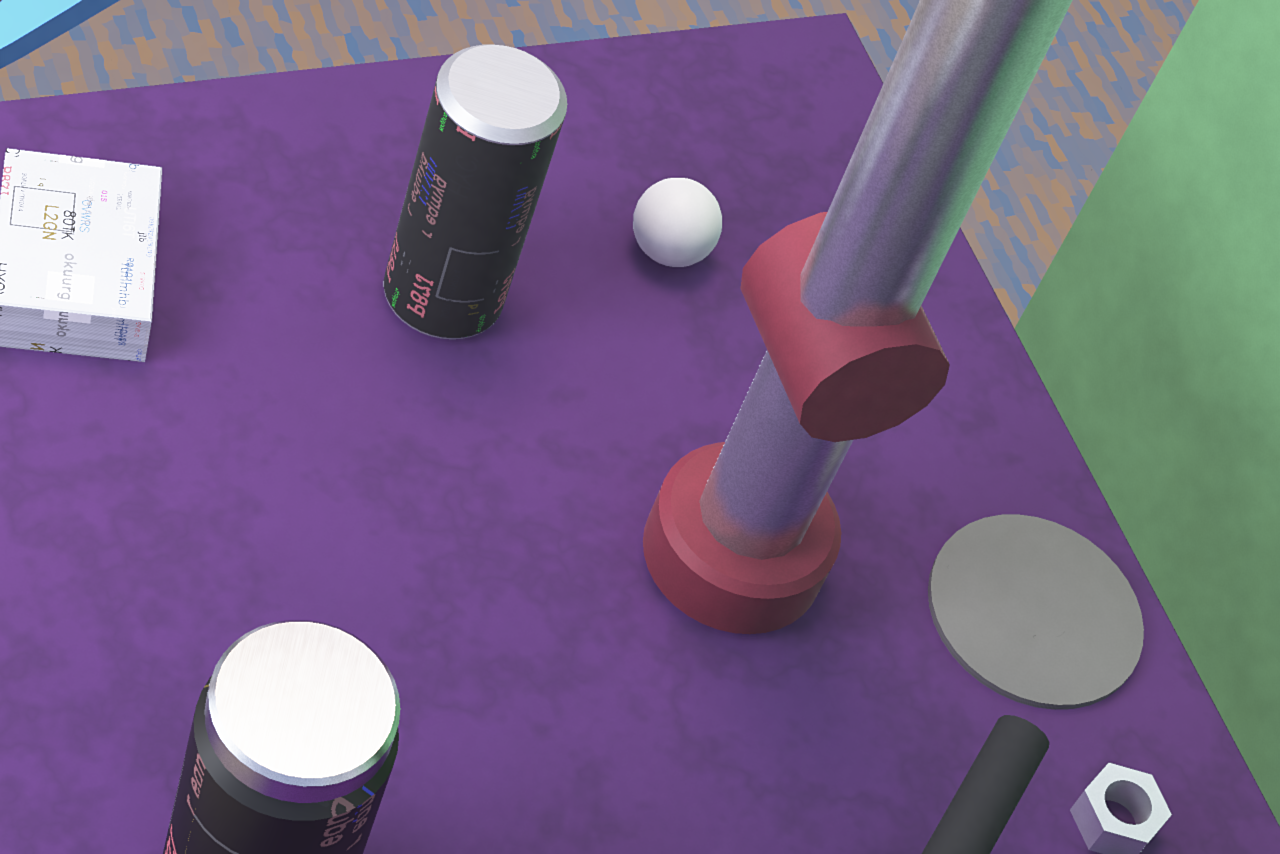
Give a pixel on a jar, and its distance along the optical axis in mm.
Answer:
(288,746), 880 mm

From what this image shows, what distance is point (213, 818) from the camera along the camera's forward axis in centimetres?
90.4

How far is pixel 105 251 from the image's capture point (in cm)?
112.7

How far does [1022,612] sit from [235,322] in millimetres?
354

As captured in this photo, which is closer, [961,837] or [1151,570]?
[961,837]

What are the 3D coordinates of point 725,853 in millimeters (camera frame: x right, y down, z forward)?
(33, 165, 1063)

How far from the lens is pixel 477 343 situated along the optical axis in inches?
46.58

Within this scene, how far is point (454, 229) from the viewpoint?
1.120 meters

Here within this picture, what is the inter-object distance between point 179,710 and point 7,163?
0.254 m

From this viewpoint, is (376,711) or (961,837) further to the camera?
(961,837)

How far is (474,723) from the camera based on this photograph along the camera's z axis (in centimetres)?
107.0

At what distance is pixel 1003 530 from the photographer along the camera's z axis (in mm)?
1187

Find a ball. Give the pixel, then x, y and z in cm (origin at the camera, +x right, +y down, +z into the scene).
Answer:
(677, 222), at (1.6, -9.0, 120.6)

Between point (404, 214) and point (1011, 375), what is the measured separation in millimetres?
294

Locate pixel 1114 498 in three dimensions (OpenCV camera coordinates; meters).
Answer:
(0.283, 0.043, 1.639)

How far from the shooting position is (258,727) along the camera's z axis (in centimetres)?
88.1

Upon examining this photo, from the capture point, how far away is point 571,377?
1.184 meters

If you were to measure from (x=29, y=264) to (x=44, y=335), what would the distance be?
0.096 feet

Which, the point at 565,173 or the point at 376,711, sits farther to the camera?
the point at 565,173
